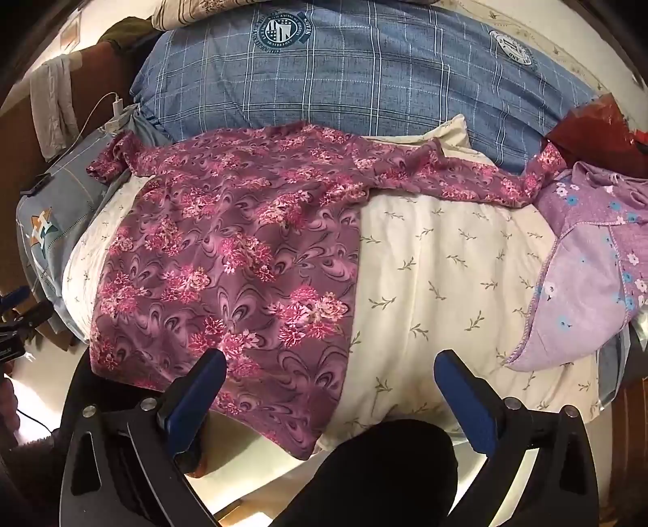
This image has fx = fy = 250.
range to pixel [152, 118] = 0.49 m
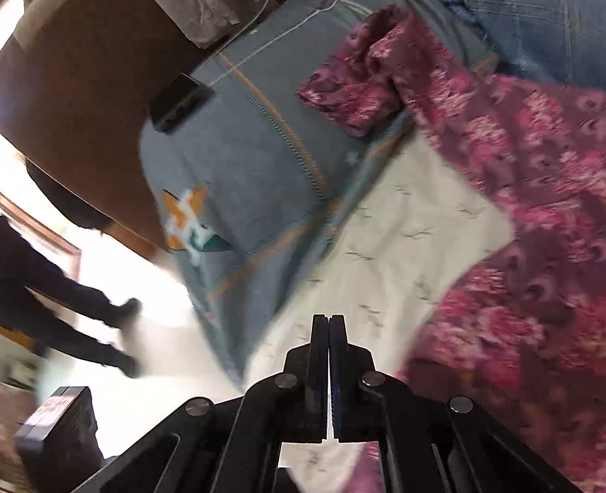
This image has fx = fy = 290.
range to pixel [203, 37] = 0.35 m
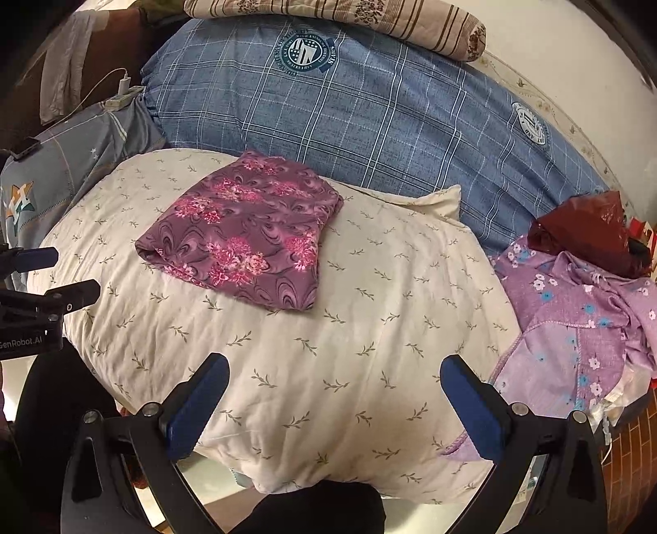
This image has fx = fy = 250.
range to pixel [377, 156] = 0.51 m
